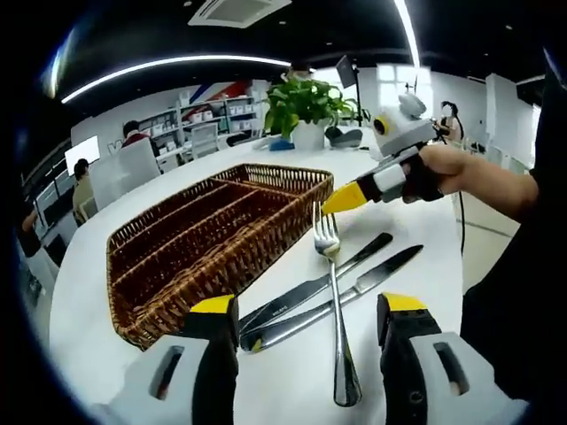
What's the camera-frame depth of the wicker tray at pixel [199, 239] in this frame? Somewhere near 20.7 centimetres.
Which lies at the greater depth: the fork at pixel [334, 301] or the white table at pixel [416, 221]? Probably the white table.
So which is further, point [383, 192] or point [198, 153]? It's point [198, 153].
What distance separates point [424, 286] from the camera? I'd say 15.0 centimetres.
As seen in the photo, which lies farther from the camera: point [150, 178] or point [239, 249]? That would be point [150, 178].
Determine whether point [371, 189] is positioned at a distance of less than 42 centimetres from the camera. Yes
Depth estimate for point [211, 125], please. The depth is 216.5 centimetres.
